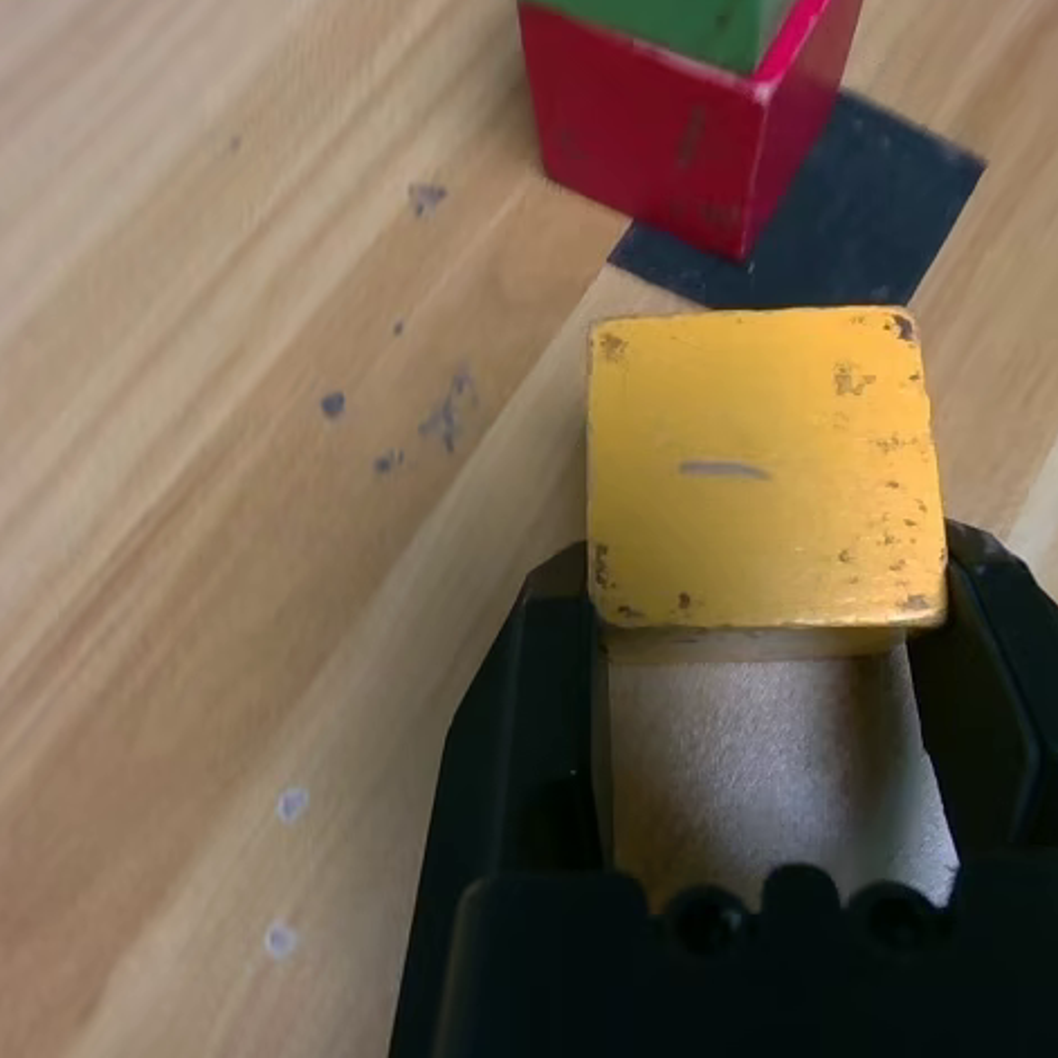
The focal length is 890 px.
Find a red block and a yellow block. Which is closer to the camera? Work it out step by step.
Red block: at (677, 117), depth ≈ 13.1 cm
Yellow block: at (767, 477), depth ≈ 11.0 cm
Comparison: 11.0 < 13.1
Answer: yellow block
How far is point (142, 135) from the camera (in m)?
0.161
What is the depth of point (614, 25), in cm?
12.2
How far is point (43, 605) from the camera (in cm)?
13.8
